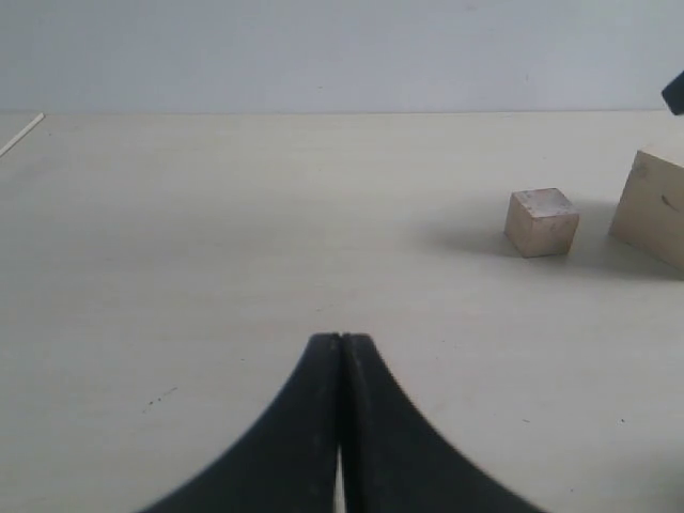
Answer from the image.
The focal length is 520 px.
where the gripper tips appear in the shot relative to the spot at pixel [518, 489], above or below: above
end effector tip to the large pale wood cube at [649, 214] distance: 38.5 centimeters
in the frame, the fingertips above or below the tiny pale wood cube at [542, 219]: below
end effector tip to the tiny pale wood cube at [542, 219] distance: 33.0 centimeters
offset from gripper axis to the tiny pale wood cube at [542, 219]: right by 15.4 centimeters, down by 6.2 centimeters
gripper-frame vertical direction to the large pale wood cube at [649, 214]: down
